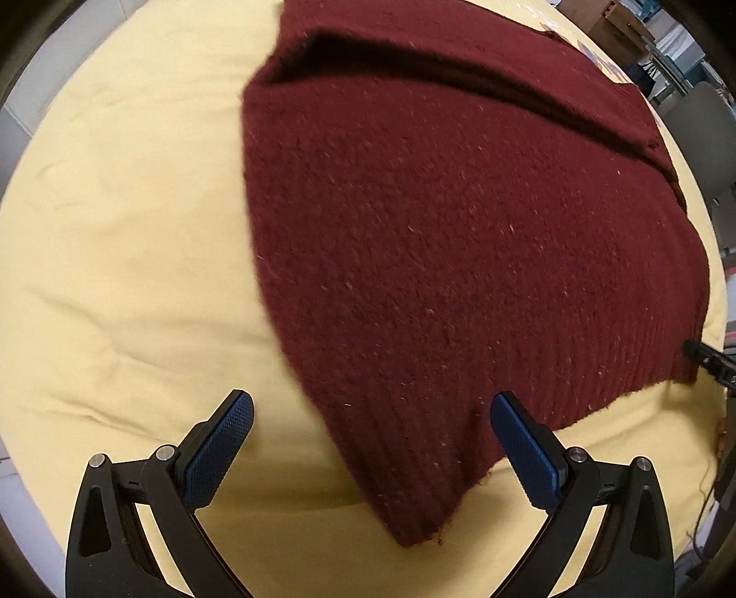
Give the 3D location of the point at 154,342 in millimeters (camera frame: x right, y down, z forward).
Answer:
(-106, 16, 108)

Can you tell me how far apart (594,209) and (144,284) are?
296 millimetres

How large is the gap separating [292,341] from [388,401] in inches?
1.92

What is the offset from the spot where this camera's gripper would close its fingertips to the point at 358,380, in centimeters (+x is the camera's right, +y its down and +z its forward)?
(-0.5, -0.5, -1.3)

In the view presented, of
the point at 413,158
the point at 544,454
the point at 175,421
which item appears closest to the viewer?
the point at 544,454

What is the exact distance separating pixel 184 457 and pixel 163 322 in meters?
0.076

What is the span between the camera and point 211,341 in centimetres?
11.2

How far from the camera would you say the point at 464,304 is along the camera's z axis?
12.8 cm

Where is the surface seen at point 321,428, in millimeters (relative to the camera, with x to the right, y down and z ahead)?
(-21, 51, 114)

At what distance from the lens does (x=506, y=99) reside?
15.4 cm

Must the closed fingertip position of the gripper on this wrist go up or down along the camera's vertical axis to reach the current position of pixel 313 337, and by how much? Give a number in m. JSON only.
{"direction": "up", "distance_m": 0.023}

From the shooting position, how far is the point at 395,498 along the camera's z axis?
4.43 inches

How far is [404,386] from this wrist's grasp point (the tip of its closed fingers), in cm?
1.9

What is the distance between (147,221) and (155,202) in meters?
0.012

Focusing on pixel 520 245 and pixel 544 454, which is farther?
pixel 520 245

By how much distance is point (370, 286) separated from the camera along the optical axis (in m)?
0.123

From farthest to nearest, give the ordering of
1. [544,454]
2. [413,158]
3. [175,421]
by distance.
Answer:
[413,158], [175,421], [544,454]

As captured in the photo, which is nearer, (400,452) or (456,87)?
(400,452)

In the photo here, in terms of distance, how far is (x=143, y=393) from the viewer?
103 millimetres

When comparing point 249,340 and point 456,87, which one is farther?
point 456,87

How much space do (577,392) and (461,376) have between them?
0.085 meters

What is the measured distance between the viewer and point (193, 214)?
0.117m

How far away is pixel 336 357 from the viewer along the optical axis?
0.118m

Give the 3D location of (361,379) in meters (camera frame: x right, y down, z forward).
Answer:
(-0.004, 0.030, 0.118)

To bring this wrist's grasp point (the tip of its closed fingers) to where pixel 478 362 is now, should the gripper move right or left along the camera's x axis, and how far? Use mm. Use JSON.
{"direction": "right", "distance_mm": 51}

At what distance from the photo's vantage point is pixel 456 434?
4.73 inches

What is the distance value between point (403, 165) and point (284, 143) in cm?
6.5
